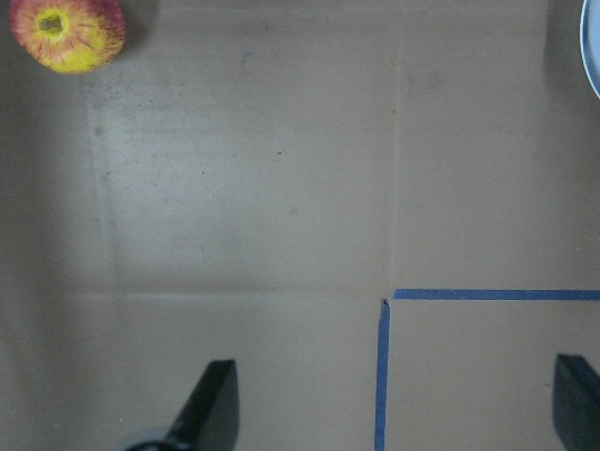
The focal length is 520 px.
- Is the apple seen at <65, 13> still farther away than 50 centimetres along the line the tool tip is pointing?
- No
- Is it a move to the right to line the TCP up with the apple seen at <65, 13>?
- No
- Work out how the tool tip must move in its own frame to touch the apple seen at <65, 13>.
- 20.4 centimetres to the left; 15.2 centimetres up; 19.6 centimetres forward
